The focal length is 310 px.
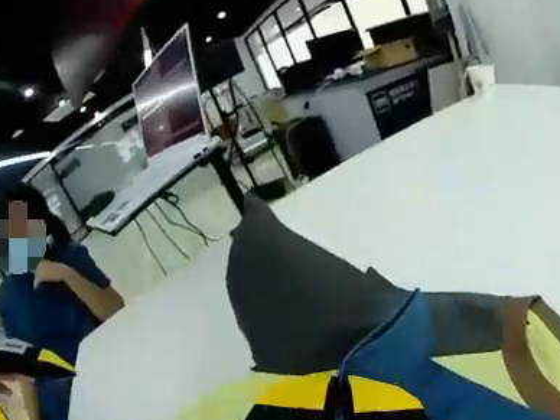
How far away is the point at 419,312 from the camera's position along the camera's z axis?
18.5 cm

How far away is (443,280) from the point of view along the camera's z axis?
0.218 metres

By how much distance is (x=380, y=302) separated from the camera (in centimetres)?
22.4

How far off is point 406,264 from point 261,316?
5.62 inches

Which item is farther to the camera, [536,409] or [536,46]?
[536,46]

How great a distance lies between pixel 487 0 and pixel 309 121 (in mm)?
1725

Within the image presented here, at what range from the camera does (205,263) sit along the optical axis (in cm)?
44.2

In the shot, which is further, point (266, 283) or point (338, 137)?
point (338, 137)

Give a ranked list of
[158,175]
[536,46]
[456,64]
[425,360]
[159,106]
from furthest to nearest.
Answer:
1. [456,64]
2. [536,46]
3. [159,106]
4. [158,175]
5. [425,360]

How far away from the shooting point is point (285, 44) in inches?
198.31

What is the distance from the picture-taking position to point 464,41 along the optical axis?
1672 millimetres

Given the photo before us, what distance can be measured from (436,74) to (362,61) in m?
0.572

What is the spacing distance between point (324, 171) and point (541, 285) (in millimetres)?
2356

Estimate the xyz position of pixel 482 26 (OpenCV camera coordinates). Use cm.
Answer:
(140.8, -143.1, 159.5)

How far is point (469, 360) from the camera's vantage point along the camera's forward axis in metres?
0.146

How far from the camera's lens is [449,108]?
1.986ft

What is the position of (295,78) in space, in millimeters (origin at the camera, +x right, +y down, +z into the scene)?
(102, -1193, 2592)

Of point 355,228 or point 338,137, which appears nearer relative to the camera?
point 355,228

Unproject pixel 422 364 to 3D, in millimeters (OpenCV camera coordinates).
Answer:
(87, 97, 159)

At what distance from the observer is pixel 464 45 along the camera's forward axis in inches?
66.60

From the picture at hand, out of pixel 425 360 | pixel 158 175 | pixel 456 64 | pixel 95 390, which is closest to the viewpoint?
pixel 425 360

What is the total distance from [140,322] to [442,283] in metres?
0.384

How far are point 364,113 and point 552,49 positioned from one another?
1.498 m
